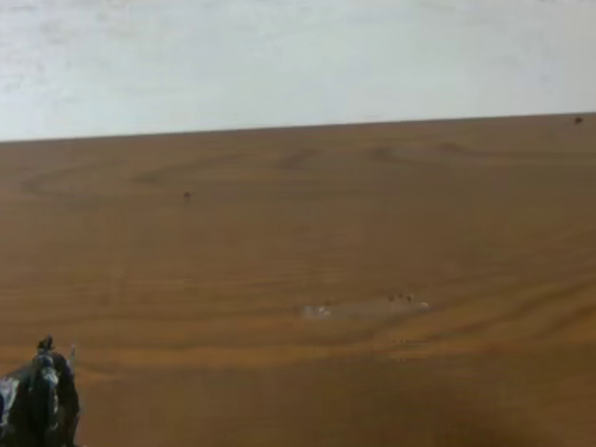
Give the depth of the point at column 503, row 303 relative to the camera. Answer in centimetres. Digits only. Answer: 35.7
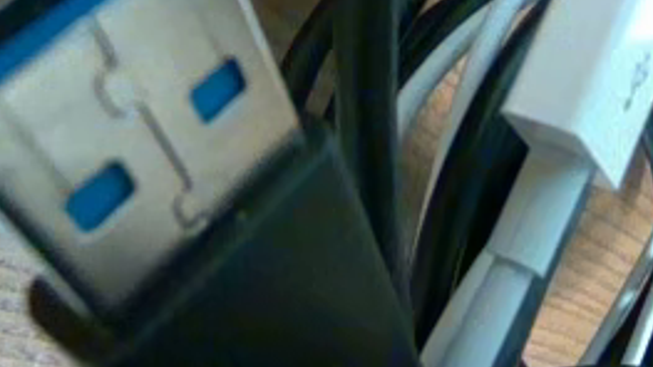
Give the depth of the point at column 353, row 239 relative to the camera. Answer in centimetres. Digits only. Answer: 6.1
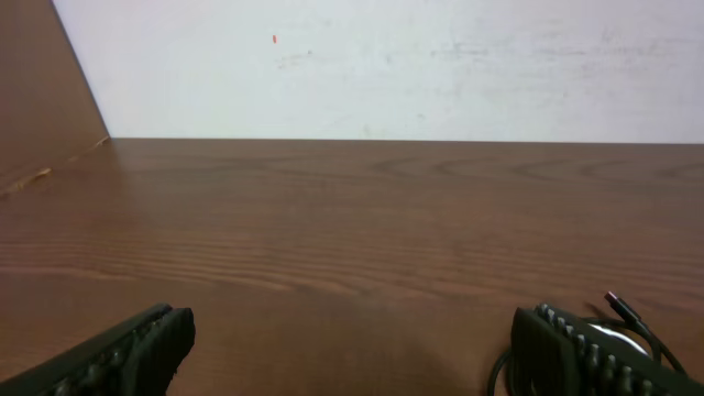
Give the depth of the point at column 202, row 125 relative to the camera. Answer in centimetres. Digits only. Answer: 63.6
